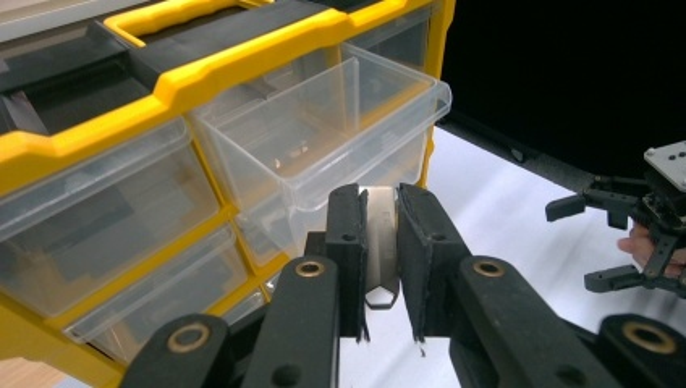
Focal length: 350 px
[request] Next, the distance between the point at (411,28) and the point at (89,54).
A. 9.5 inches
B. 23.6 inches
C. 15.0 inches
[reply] A
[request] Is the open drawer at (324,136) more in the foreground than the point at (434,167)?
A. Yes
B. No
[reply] A
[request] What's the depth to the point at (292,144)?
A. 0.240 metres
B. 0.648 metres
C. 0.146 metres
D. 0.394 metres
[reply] A
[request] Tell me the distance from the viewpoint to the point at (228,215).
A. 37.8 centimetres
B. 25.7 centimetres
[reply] B
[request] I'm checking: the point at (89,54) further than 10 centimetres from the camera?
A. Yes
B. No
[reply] A
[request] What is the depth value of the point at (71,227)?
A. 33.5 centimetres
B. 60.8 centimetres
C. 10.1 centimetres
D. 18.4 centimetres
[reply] D
